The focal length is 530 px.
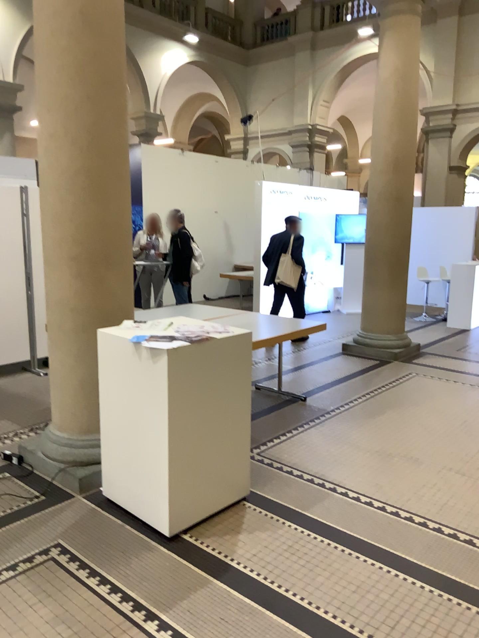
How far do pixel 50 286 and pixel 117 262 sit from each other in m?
0.43

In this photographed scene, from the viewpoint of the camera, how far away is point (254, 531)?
2.76 metres

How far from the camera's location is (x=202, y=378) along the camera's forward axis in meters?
2.69

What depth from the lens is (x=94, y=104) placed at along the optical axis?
300 cm

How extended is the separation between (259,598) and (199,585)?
0.27 meters

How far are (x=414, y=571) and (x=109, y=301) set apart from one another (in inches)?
86.4

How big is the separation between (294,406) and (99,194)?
2492mm

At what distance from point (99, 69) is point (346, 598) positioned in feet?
9.74

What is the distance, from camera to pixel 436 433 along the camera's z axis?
402 centimetres

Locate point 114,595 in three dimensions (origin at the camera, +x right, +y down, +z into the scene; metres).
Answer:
(-0.53, 1.18, 2.25)

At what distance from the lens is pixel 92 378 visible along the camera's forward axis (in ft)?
10.8

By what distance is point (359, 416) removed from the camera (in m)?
4.39

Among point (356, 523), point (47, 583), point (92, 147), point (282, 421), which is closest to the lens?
point (47, 583)

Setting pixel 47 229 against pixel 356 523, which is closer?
pixel 356 523

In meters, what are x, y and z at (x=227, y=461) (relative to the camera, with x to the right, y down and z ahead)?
(-0.07, 0.80, 2.94)

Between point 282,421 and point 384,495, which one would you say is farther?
point 282,421

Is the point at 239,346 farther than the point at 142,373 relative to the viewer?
Yes

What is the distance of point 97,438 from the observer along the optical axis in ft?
10.9

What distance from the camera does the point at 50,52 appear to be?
294 cm

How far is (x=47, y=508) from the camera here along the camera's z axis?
116 inches

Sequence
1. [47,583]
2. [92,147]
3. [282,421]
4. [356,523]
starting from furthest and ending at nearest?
[282,421] → [92,147] → [356,523] → [47,583]

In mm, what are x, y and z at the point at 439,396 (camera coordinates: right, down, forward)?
(1806, 720, 4832)

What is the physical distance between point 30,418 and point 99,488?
1.33 m
